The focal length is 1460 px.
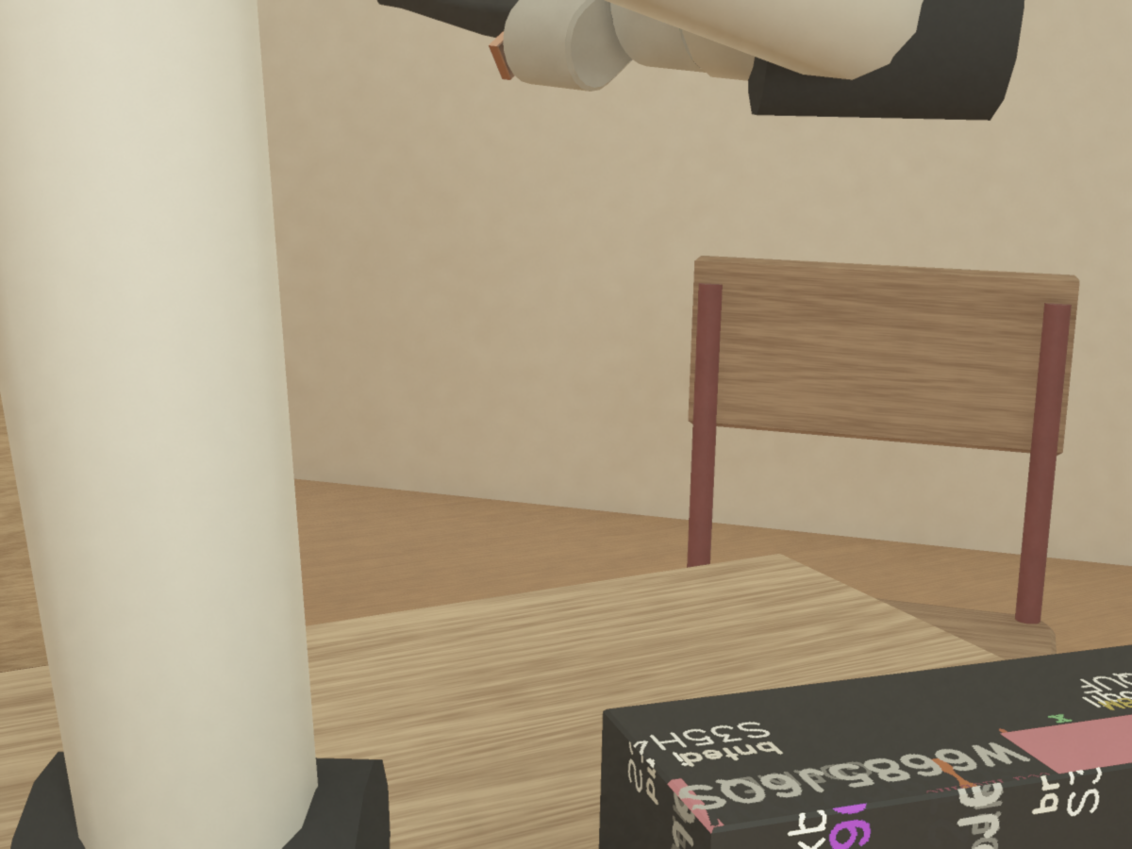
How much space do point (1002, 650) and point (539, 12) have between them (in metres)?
1.14

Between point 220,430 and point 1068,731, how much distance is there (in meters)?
0.20

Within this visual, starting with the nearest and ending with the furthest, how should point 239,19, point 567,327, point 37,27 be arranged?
point 37,27
point 239,19
point 567,327

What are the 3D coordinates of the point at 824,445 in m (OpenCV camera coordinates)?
(0.621, 0.051, 3.515)

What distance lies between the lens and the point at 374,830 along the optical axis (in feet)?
1.36

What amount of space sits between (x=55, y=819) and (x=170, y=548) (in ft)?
0.36

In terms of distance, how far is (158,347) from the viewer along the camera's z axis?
0.30 metres

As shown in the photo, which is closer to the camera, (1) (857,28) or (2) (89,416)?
(2) (89,416)

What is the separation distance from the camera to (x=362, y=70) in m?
3.66

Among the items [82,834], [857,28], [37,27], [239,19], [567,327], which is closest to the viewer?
[37,27]

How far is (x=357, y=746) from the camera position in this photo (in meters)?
0.73

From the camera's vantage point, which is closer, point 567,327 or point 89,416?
point 89,416

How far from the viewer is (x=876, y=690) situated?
1.100ft

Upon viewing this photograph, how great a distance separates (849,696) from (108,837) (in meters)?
0.19

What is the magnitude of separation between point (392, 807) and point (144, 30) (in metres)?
0.47

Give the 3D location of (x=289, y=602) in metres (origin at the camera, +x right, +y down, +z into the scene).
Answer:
(-0.067, 0.043, 0.355)

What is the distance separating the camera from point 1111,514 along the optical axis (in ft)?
11.00

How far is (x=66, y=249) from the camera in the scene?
28.9cm

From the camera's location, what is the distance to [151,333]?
0.30m

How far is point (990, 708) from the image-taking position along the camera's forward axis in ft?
1.07

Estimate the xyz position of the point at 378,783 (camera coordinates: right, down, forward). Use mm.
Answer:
(-54, 103, 420)

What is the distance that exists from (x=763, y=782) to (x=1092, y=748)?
0.07 meters
